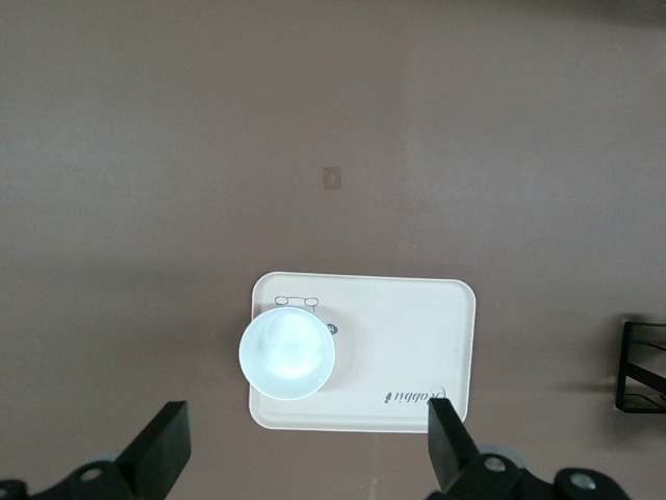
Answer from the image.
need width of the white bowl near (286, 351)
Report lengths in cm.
12.0 centimeters
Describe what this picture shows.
A pale round bowl sits on the left side of a white rectangular tray on a brownish surface, with black gripper fingers at the bottom and part of a black object at the right edge.
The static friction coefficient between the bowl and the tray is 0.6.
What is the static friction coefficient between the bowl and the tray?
It is 0.6.
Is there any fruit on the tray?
No, there is no fruit on it.
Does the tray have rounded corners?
Yes, its corners are rounded.
